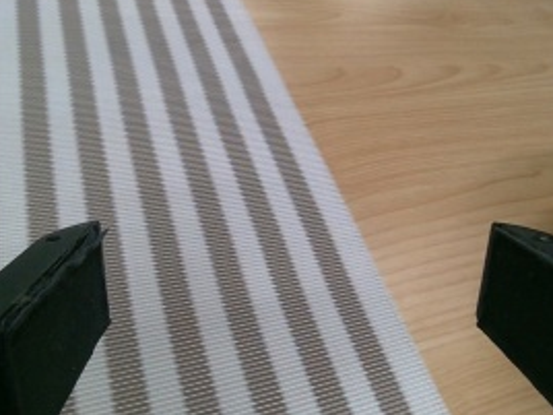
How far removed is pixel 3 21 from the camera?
0.768ft

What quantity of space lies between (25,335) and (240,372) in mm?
106

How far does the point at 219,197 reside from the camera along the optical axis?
201 mm

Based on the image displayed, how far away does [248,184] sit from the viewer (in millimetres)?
209

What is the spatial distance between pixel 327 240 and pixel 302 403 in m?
0.07

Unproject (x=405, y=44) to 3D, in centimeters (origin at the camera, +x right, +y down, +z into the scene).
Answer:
(9.0, -11.4, 32.0)

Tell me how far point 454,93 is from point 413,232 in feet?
0.42

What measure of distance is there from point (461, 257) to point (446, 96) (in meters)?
0.12

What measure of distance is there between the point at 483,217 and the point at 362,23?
16.8cm

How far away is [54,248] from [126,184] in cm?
12.0

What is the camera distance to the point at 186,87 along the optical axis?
9.36 inches

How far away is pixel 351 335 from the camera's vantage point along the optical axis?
0.18 m

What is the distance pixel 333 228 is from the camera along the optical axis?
0.676 feet

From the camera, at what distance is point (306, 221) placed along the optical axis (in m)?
0.20

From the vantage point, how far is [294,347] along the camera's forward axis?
167 millimetres

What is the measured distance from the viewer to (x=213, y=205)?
0.20 meters

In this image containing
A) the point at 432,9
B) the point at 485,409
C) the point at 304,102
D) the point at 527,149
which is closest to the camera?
the point at 485,409

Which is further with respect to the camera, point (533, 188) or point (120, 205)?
point (533, 188)

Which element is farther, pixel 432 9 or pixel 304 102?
pixel 432 9

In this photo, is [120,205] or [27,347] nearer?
[27,347]

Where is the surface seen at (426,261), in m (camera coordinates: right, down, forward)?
(0.068, 0.025, 0.208)

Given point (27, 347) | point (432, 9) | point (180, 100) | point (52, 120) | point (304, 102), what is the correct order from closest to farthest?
point (27, 347) < point (52, 120) < point (180, 100) < point (304, 102) < point (432, 9)

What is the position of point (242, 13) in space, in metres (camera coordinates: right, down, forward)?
(-0.023, -0.127, 0.293)
